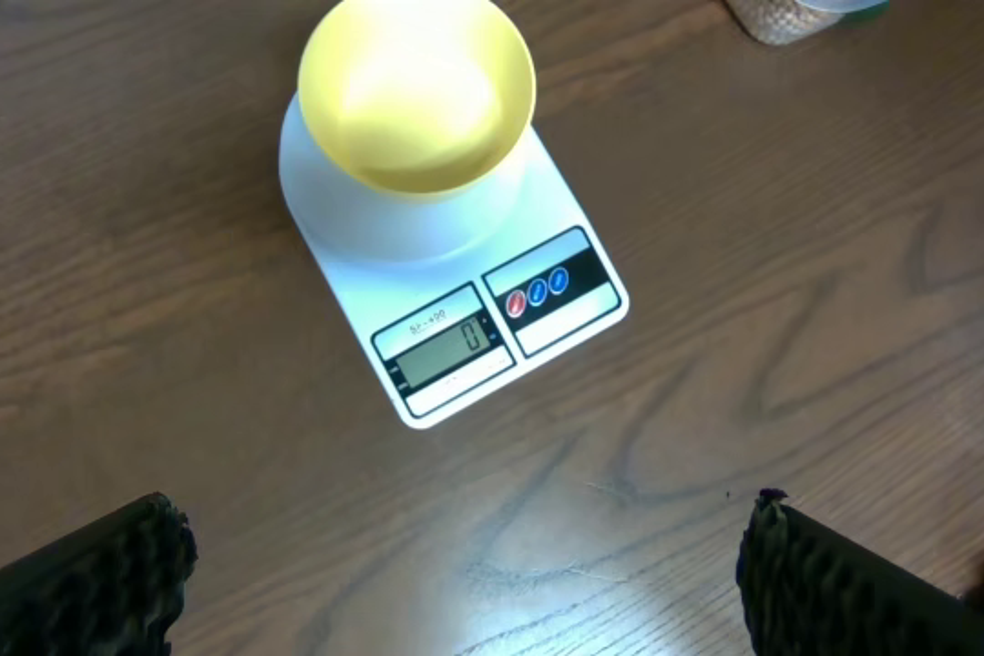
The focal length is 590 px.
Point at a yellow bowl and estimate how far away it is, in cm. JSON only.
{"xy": [416, 64], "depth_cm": 33.7}
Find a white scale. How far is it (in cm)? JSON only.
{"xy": [472, 276], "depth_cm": 34.4}
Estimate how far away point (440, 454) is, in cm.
34.8
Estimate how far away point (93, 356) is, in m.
0.350
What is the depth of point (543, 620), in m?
0.336
